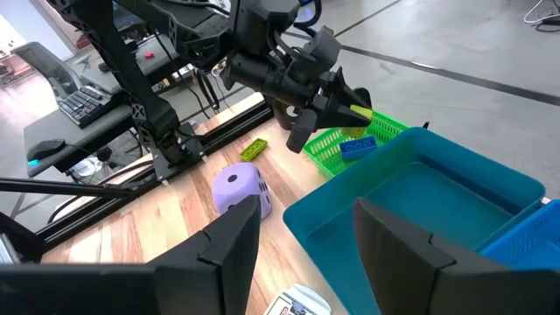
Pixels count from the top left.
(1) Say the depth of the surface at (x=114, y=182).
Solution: 75.2 centimetres
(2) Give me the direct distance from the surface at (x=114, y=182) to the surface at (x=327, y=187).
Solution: 61.4 centimetres
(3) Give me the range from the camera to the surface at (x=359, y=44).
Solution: 298.3 centimetres
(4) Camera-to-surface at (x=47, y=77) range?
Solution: 299.6 centimetres
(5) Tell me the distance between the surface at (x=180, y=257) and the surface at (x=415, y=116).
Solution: 206.2 centimetres
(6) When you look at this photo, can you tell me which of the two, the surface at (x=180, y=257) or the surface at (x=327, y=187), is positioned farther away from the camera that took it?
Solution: The surface at (x=327, y=187)
